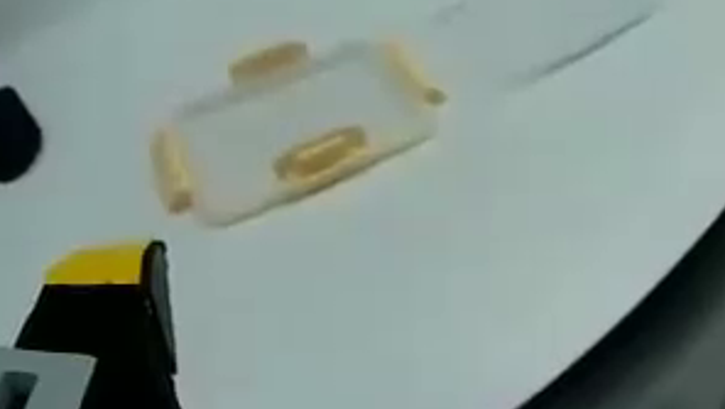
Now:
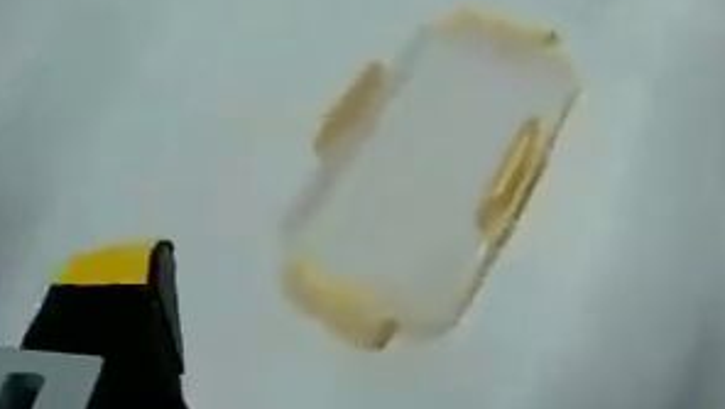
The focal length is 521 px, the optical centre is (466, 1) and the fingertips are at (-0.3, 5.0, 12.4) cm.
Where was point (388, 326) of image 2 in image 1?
[183, 199]
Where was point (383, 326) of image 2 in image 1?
[179, 196]
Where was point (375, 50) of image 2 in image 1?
[311, 35]
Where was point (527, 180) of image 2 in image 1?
[336, 170]
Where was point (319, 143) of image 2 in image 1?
[234, 71]
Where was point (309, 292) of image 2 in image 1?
[162, 155]
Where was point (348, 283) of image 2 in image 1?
[184, 163]
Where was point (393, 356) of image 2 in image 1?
[175, 219]
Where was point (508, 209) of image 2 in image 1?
[308, 178]
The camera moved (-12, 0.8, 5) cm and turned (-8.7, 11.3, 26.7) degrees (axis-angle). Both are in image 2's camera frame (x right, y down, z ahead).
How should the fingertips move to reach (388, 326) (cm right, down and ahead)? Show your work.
Match in image 1: (183, 199)
Lens distortion: too large to triangulate
Depth ≈ 20.9 cm
Right of the camera ≈ -3.7 cm
Down from the camera ≈ 15.4 cm
From the fingertips = (right, down, depth) - fingertips = (-3.7, 15.4, 20.9) - (-0.3, 5.0, 12.4) = (-3.4, 10.4, 8.5) cm
If I closed now, would that point be between the fingertips? no
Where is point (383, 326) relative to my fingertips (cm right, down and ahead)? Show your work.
Match in image 1: (179, 196)
Lens distortion: too large to triangulate
Depth ≈ 20.9 cm
Right of the camera ≈ -3.9 cm
Down from the camera ≈ 15.4 cm
From the fingertips = (right, down, depth) - fingertips = (-3.9, 15.4, 20.9) - (-0.3, 5.0, 12.4) = (-3.6, 10.4, 8.5) cm
If I closed now, would that point be between the fingertips? no
